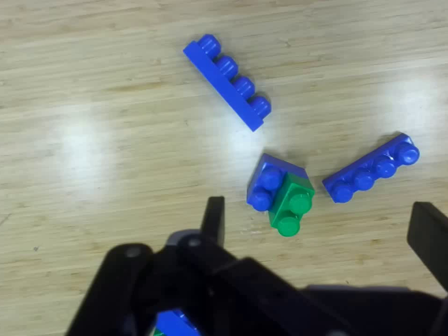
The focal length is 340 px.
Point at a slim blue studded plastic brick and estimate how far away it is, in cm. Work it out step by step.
Location: (217, 69)
Edge pixels: (196, 42), (263, 120)
Size in pixels = sqrt((263 - 196)**2 + (120 - 42)**2) = 103 px
True size ~ 12.0 cm
Depth = focal length * true size / size in pixels = 340 * 12.0 / 103 = 39.6 cm
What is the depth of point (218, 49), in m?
0.400
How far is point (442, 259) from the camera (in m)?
0.134
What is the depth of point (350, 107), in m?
0.458
